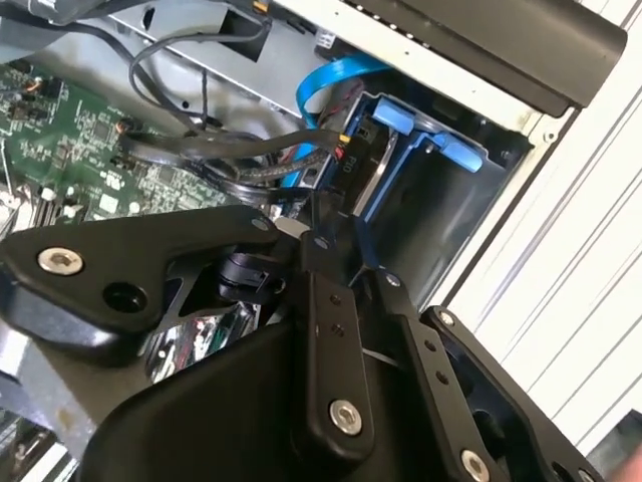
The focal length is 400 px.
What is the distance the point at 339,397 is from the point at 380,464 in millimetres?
13

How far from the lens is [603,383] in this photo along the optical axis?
0.359 m

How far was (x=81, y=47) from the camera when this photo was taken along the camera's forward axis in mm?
302

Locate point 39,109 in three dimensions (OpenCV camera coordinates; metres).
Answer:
(-0.217, -0.100, 0.305)

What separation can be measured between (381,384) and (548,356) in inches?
13.44

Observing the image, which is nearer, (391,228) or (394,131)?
(394,131)

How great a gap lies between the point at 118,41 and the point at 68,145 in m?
0.093

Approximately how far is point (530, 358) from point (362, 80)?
1.029ft

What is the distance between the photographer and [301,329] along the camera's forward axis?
0.084 m

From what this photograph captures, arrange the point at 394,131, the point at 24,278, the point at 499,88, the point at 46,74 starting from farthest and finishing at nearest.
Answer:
the point at 46,74
the point at 394,131
the point at 499,88
the point at 24,278

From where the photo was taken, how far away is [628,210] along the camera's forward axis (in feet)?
1.010

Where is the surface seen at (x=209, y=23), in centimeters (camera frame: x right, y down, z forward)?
(-5.8, -11.3, 20.6)

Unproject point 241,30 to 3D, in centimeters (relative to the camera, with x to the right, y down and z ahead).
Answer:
(-4.1, -10.8, 20.5)

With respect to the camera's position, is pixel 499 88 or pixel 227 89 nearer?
pixel 499 88

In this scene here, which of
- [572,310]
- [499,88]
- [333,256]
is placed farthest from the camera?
[572,310]

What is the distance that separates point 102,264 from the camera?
0.073 metres

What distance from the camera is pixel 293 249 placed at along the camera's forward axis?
120 millimetres

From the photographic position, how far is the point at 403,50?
14.0 cm

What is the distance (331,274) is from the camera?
11.1 cm

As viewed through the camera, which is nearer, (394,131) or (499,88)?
(499,88)

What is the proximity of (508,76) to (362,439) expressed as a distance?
13.3 centimetres

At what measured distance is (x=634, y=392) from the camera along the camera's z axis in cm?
36.1

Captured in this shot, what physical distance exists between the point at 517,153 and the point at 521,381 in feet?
0.938
